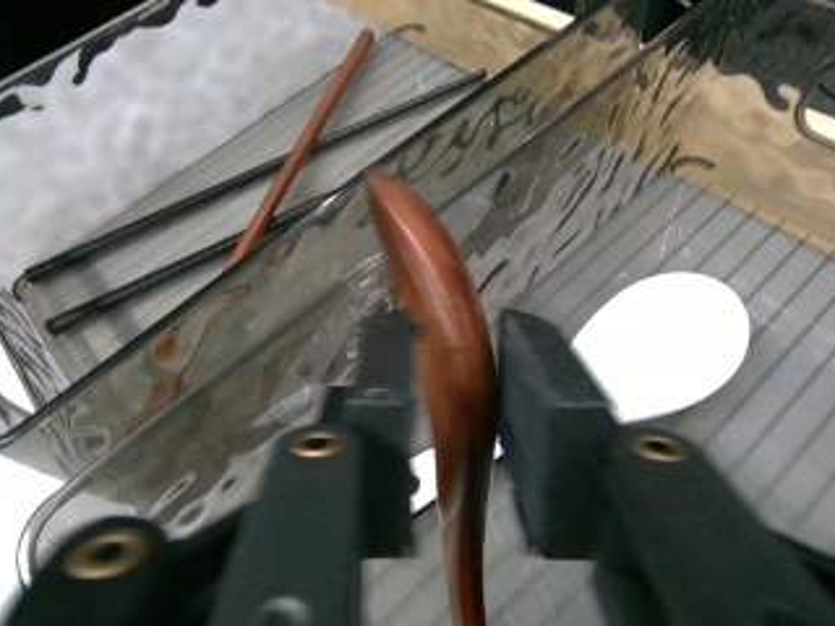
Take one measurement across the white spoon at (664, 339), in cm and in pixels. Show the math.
Actual size: about 4.1 cm
Endpoints: (636, 283), (696, 402)
Apparent size = sqrt((696 - 636)^2 + (402 - 283)^2) = 133 px
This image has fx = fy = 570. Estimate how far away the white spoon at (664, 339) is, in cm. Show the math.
Depth = focal length * actual size / apparent size = 570 * 4.1 / 133 = 17.6 cm
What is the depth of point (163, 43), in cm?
25.0
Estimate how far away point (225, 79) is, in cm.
27.8
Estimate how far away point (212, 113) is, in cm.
28.3
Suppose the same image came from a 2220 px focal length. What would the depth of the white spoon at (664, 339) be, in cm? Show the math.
Depth = focal length * actual size / apparent size = 2220 * 4.1 / 133 = 68.4 cm
